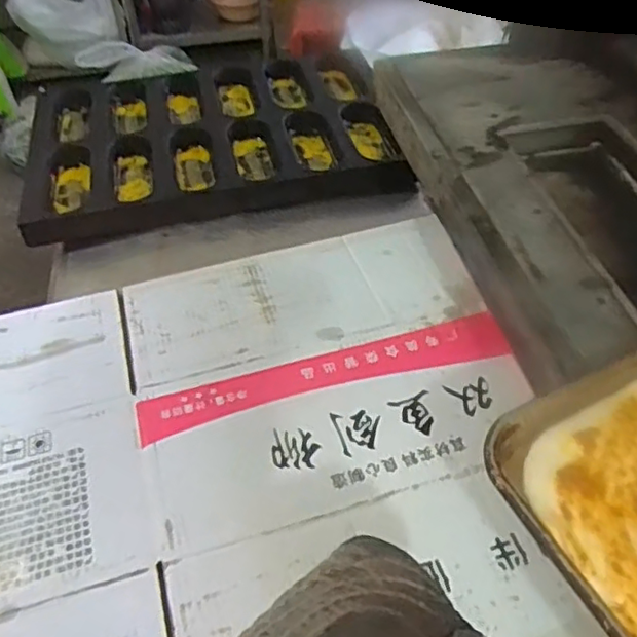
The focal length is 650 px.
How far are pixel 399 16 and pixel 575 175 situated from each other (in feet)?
3.25

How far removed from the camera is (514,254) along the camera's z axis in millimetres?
572

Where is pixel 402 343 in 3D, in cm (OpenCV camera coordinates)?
(8.8, 2.6, 68.3)

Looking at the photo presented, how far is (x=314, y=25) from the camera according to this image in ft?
5.87

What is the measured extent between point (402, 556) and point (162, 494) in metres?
0.28

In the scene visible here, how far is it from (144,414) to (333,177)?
1.682ft

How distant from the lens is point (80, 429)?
62.5cm

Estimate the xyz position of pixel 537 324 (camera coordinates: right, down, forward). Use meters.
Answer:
(0.174, 0.004, 0.514)

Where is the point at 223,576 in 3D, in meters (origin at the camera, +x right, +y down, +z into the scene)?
(-0.076, 0.207, 0.521)

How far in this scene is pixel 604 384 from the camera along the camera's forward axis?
44.6 cm

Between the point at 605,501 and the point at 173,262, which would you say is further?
the point at 173,262

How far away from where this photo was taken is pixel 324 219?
0.96 metres

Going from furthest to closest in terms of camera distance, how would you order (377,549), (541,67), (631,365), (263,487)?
1. (541,67)
2. (263,487)
3. (631,365)
4. (377,549)

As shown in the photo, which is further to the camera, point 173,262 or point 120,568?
point 173,262

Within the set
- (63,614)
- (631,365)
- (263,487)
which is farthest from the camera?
(263,487)

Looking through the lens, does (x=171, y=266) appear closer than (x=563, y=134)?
No

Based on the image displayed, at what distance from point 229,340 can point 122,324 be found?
0.430 feet

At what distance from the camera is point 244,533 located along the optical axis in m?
0.55

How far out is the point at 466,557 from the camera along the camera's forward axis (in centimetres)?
52.5

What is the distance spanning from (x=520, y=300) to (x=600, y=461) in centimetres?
16.6

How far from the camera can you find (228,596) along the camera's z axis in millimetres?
513

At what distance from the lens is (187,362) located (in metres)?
0.67

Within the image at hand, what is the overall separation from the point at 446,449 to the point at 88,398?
354 mm
